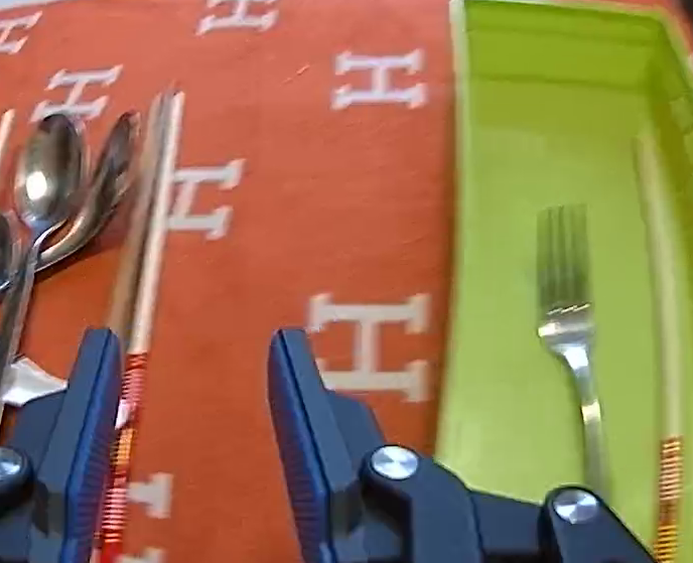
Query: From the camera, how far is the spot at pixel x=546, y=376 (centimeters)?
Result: It's 22.5 cm away.
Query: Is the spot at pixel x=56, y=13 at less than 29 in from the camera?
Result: Yes
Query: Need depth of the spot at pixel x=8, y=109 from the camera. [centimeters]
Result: Roughly 31.4 cm.
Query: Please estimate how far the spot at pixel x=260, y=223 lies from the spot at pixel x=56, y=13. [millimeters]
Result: Straight line: 247 mm.
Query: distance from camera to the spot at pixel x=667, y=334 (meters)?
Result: Looks like 0.226 m.
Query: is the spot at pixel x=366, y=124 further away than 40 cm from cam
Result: No
